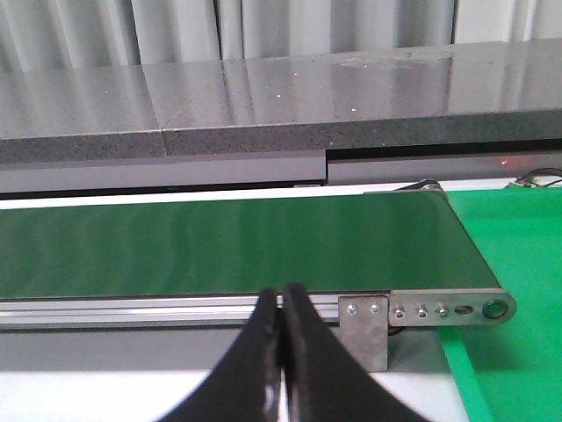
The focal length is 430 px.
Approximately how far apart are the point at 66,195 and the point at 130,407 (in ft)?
1.391

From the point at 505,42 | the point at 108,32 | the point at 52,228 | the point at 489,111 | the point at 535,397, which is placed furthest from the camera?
the point at 108,32

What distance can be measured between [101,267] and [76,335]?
8.3cm

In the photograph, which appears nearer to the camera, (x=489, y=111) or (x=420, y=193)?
(x=420, y=193)

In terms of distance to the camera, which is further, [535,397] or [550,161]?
[550,161]

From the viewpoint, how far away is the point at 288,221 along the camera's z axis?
0.391 meters

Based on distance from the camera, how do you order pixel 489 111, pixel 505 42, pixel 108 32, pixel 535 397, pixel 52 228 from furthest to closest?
pixel 108 32 > pixel 505 42 > pixel 489 111 > pixel 52 228 > pixel 535 397

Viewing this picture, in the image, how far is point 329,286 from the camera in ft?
0.998

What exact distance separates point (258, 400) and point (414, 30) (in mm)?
1241

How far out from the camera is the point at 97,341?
37.4 cm

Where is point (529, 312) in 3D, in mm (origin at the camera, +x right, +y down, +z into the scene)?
(206, 92, 359)

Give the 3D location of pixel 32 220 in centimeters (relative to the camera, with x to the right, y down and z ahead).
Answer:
(-24.1, 1.9, 42.9)

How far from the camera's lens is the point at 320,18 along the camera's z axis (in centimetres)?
112.0

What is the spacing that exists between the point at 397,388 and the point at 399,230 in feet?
0.399

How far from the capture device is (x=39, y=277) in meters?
0.340

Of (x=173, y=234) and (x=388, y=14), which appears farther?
(x=388, y=14)

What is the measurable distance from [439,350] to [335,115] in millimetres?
349

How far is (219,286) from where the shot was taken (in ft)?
1.031

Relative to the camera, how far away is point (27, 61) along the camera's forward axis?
1.221 m

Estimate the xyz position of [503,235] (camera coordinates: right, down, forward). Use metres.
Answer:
(0.240, 0.037, 0.465)

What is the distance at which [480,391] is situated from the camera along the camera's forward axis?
10.47 inches

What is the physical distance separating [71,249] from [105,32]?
1.009 meters

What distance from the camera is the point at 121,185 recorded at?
2.085 ft
